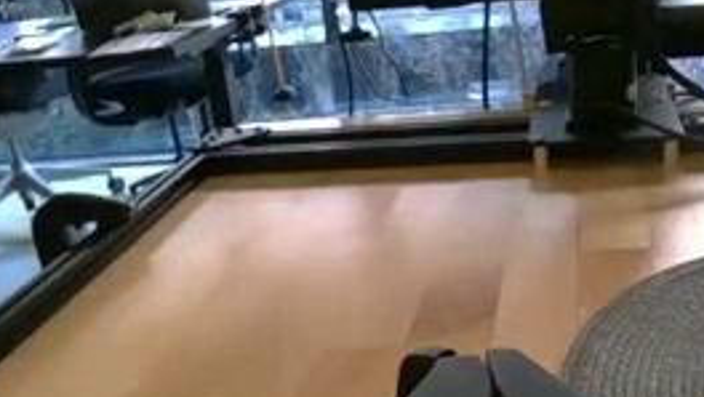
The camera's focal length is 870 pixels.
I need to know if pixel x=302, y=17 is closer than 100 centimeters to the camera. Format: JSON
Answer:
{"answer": false}
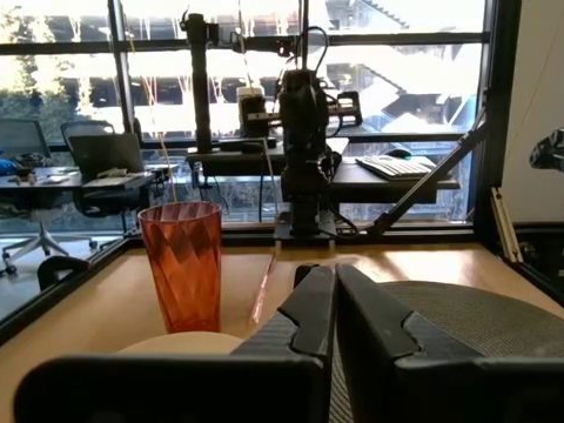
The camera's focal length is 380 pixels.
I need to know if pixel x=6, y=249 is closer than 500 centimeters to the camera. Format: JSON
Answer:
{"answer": true}
